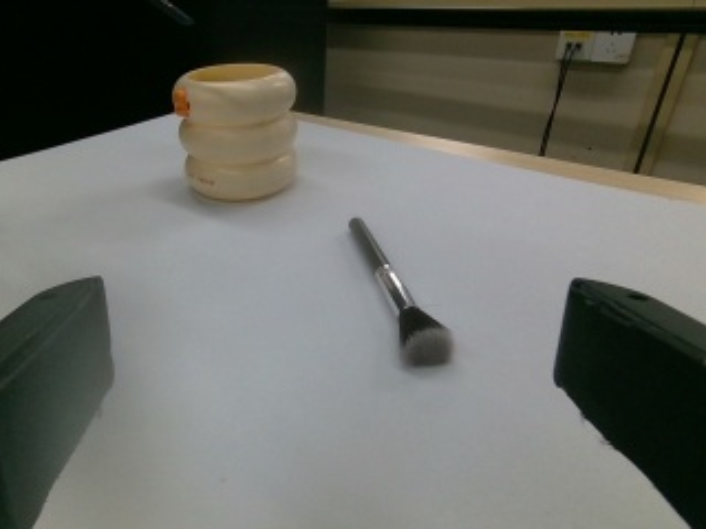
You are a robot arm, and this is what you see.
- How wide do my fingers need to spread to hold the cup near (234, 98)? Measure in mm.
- Just about 95 millimetres.
